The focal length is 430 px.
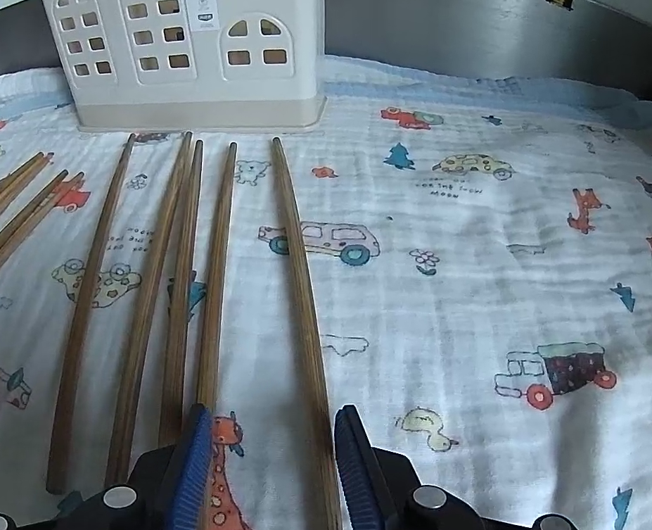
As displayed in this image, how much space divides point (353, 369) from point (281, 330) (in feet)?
0.104

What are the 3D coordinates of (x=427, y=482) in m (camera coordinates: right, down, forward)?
(0.034, 0.067, 0.121)

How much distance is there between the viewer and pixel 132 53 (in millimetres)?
240

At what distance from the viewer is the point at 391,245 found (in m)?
0.198

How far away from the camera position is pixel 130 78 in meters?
0.254

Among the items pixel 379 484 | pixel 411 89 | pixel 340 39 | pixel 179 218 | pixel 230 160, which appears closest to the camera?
pixel 379 484

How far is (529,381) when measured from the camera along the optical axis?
14.8 centimetres

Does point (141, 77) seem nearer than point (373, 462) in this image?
No

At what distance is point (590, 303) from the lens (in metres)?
0.177

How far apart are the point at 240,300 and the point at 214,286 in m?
0.012

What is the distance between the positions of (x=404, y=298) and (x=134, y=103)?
227 mm

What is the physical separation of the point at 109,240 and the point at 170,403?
0.334 feet

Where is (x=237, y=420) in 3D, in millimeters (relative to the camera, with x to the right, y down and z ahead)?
(-29, 51, 135)

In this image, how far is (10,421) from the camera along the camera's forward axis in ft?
0.407

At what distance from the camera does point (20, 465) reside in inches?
4.44

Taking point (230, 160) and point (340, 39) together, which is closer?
point (230, 160)

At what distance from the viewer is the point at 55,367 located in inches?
5.62
